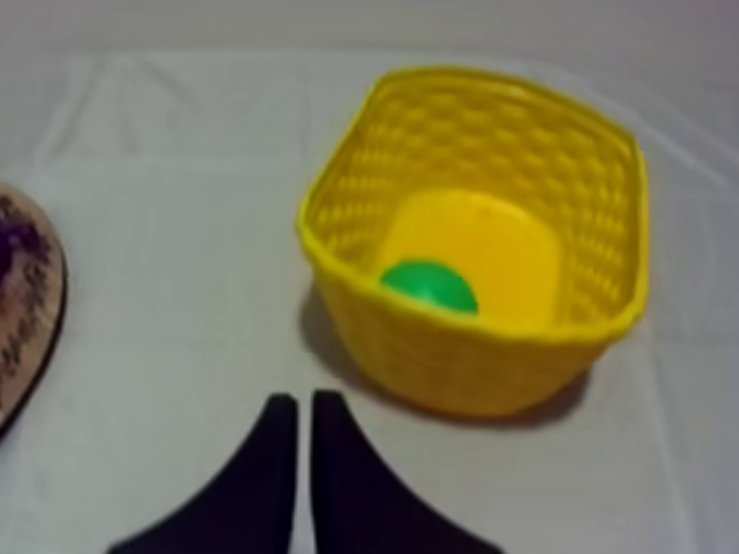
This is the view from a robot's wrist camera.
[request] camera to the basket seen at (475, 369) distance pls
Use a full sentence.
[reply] Looking through the camera, the basket seen at (475, 369) is about 29.0 centimeters away.
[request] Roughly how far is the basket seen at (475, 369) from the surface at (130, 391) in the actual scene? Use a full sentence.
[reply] The Euclidean distance from the basket seen at (475, 369) to the surface at (130, 391) measures 19.4 centimeters.
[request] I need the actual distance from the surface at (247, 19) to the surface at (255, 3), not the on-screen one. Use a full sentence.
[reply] In the real scene, the surface at (247, 19) and the surface at (255, 3) are separated by 2.0 centimeters, point to point.
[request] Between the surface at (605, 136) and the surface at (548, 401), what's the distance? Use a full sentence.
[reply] The 3D distance between the surface at (605, 136) and the surface at (548, 401) comes to 17.6 centimeters.
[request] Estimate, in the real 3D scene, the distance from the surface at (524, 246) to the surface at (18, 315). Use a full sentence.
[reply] The real-world distance between the surface at (524, 246) and the surface at (18, 315) is approximately 35.0 centimeters.
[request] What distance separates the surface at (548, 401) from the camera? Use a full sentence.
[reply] From the lens, the surface at (548, 401) is about 35.3 centimeters away.
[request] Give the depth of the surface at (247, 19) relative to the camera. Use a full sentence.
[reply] In camera coordinates, the surface at (247, 19) has a depth of 57.5 centimeters.
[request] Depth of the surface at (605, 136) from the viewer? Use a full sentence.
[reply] The z-distance from the camera to the surface at (605, 136) is 38.2 centimeters.
